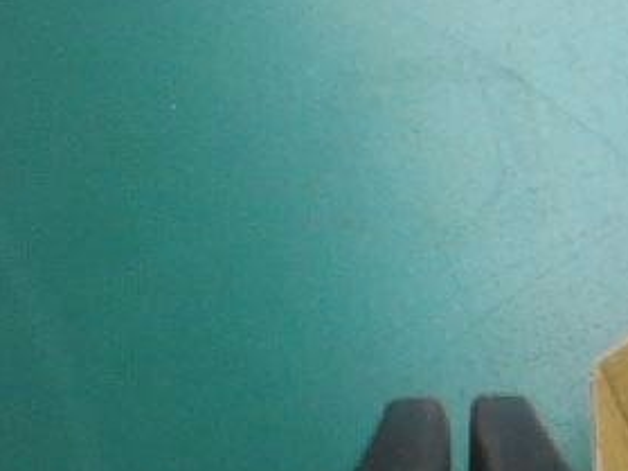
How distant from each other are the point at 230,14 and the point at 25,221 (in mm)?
117

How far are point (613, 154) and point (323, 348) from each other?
133 mm

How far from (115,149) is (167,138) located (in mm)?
21

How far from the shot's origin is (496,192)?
0.423 metres

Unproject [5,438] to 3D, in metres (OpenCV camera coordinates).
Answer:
(-0.112, 0.075, 0.436)

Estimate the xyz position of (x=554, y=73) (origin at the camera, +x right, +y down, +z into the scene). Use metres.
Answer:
(0.095, -0.064, 0.432)

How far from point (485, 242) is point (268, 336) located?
0.089 metres

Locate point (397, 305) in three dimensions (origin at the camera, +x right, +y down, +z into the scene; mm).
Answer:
(31, 26, 419)

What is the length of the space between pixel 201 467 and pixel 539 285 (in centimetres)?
14.0

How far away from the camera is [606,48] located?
43.0 cm

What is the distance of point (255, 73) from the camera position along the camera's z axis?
45.9cm

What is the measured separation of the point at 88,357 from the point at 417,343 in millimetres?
125

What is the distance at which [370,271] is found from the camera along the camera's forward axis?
0.425 metres

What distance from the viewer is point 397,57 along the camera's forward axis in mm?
447

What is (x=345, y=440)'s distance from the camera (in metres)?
0.408

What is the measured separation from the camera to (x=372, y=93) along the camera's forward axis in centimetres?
44.5

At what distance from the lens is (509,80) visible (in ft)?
1.428

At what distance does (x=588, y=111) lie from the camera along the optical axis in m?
0.424
